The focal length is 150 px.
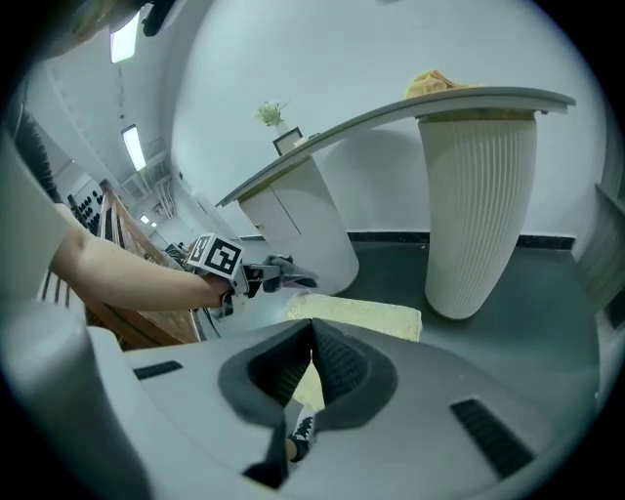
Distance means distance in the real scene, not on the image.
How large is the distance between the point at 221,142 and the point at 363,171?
130.3 centimetres

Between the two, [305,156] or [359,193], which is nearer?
[305,156]

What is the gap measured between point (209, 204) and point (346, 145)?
264.2 centimetres

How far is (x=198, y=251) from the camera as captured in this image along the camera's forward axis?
9.02 inches

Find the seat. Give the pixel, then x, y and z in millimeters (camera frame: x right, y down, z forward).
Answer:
[356, 314], at (96, 144, 308)

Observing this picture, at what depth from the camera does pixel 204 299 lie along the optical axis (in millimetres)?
230

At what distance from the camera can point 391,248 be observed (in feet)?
3.111

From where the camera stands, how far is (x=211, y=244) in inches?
8.91

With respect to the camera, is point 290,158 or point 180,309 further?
point 290,158

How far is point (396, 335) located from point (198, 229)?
5485mm

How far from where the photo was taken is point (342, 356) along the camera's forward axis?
0.074m

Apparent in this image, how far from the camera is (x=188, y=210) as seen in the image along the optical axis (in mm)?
3388

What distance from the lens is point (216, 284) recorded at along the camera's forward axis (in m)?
0.245

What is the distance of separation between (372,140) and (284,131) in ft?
1.455

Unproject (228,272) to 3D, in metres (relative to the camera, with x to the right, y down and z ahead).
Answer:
(-0.153, 0.040, 0.240)

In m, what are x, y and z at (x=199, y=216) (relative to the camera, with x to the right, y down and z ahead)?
(-2.918, -0.867, 3.193)

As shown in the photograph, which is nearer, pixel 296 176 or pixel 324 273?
pixel 296 176

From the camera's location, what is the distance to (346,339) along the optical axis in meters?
0.077
